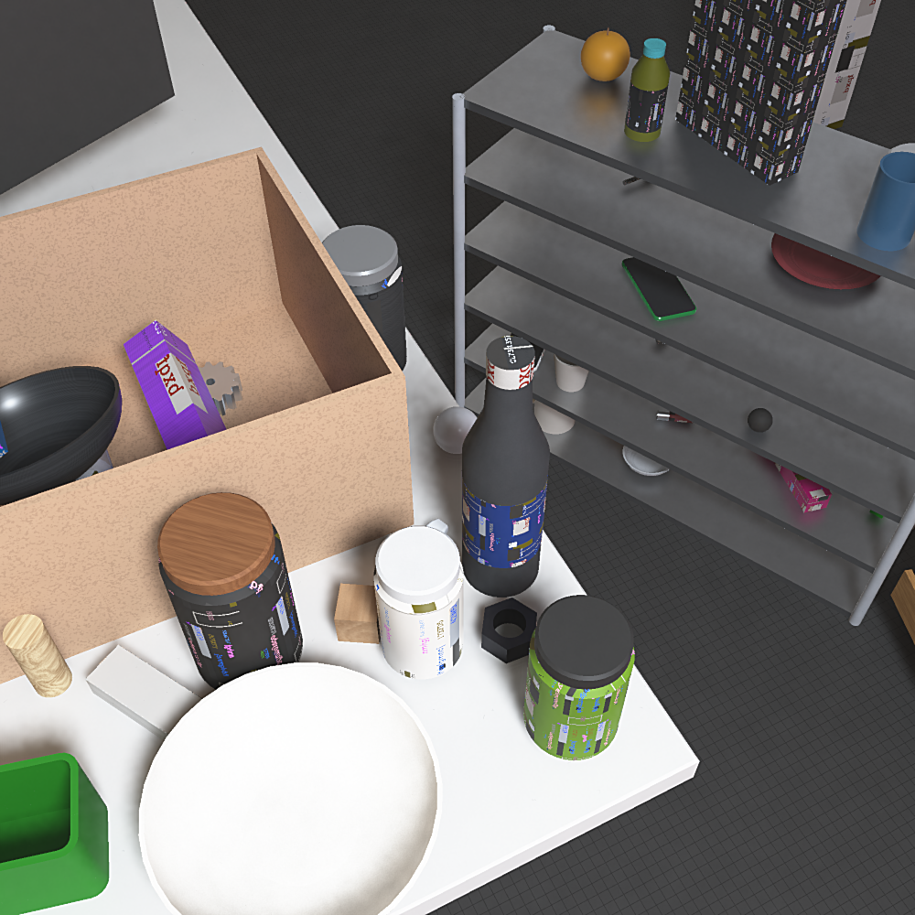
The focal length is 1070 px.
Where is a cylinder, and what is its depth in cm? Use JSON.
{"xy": [37, 655], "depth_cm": 72.2}
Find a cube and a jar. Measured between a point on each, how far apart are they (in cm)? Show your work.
Cube: at (357, 614), depth ≈ 77.0 cm
Jar: at (577, 676), depth ≈ 64.4 cm
Difference in the image plane ≈ 14.6 cm
Depth difference = 77.0 - 64.4 = 12.6 cm
Distance = √(difference in the image plane² + depth difference²) = √(14.6² + 12.6²) = 19.3 cm
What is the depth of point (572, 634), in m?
0.66
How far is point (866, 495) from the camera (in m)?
1.67
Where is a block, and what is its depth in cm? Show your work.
Pixel: (141, 692)
Edge pixels: (126, 715), (156, 669)
Size in the image = √((156 - 126)² + (715 - 669)²) = 55 px
Actual size ≈ 3.6 cm
Depth = focal length · actual size / size in the image = 1070 · 3.6 / 55 = 70.0 cm
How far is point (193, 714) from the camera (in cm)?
69.7
